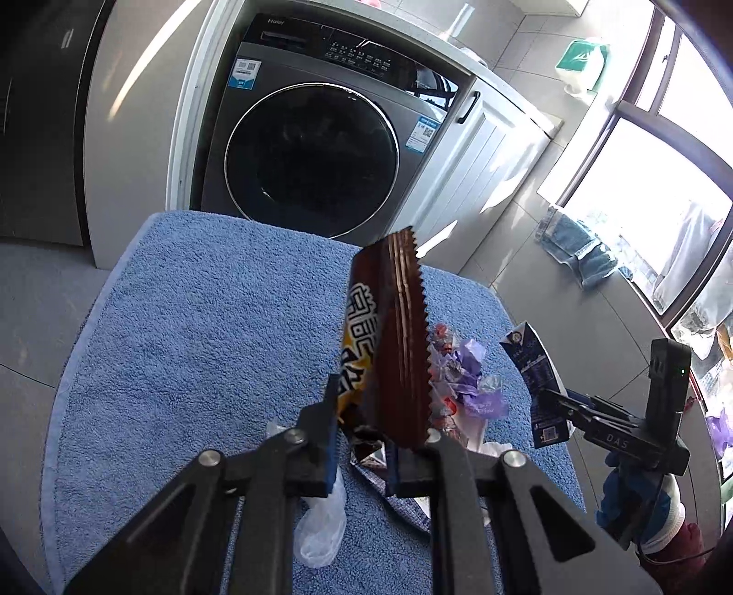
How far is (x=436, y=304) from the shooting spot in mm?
391

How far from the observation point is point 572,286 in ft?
2.23

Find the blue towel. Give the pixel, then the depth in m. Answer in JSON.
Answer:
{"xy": [206, 321], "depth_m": 0.228}

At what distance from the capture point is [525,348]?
0.25 meters

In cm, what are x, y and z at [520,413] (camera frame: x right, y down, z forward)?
(20.8, 13.9, 31.0)

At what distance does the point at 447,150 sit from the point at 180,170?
79.5cm

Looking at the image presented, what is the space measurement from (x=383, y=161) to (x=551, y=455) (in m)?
0.76

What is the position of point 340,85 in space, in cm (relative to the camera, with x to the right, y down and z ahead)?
(-5.5, -54.3, 52.6)

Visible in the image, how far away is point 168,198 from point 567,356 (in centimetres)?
123.0

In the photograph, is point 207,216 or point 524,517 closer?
point 524,517

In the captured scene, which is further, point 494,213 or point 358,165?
point 494,213

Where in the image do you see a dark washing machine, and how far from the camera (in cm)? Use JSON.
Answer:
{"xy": [312, 151], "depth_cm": 64.5}

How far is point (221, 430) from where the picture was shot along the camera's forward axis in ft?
0.57

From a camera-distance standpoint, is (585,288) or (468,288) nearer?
(468,288)

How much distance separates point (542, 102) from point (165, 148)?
1.32 m

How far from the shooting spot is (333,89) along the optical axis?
0.53 meters

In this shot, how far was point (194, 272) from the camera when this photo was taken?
0.26 m

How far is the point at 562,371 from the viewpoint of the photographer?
67.8cm

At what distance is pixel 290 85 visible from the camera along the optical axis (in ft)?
1.65
